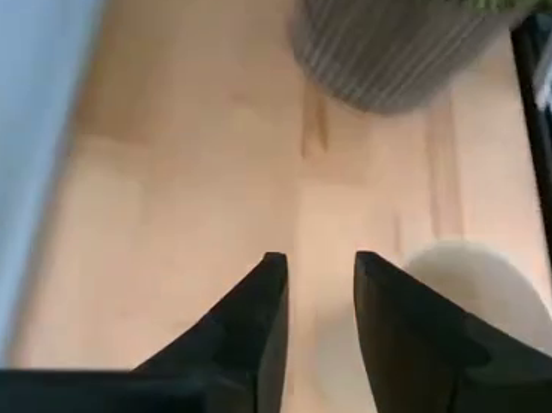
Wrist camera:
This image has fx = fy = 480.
Prompt: Does the end effector need a leftward or rightward shift to align with the cup @ x=494, y=297?
Response: right

Prompt: My camera shows the cup @ x=494, y=297; should I move up or down in this frame to point straight at it?
Response: down

Prompt: Along the approach direction, how far is the cup @ x=494, y=297 past the fingertips (centimeters)? Digits only.
Response: 8

